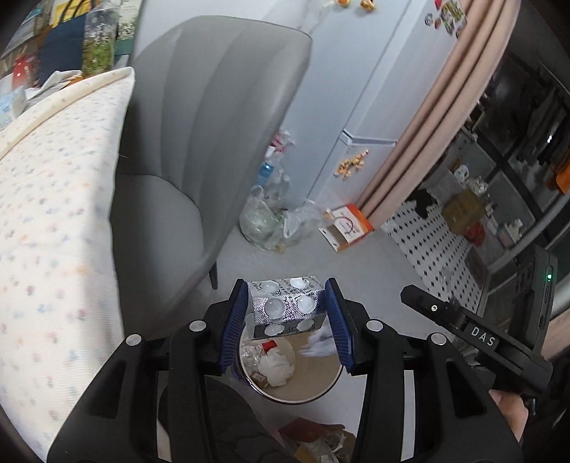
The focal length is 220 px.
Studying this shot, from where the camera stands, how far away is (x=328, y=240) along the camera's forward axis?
47.46 inches

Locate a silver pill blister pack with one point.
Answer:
(286, 307)

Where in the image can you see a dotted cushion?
[50, 221]

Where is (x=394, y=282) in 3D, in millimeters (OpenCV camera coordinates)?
(651, 303, 1185)

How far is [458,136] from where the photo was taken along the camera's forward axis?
4.713 ft

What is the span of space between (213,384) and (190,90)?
590mm

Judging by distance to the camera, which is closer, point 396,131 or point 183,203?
point 183,203

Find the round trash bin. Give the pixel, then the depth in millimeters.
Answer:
[314,390], 395 millimeters

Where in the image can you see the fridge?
(368, 87)

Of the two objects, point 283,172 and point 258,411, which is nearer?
point 258,411

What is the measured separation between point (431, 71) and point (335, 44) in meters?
0.444

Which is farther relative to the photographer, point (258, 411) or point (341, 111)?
point (341, 111)

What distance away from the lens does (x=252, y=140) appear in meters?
0.303

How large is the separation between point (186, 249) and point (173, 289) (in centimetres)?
9.7

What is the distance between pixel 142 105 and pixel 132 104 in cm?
3.0

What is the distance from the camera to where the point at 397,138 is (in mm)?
957

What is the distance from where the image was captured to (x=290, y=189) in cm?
112.4

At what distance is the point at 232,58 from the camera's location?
1.120ft

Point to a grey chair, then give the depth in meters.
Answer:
(198, 149), 0.446 meters

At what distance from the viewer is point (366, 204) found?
127.9 cm

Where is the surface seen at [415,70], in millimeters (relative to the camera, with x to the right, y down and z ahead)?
(508, -621, 578)

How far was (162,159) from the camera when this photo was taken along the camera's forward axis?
511 millimetres
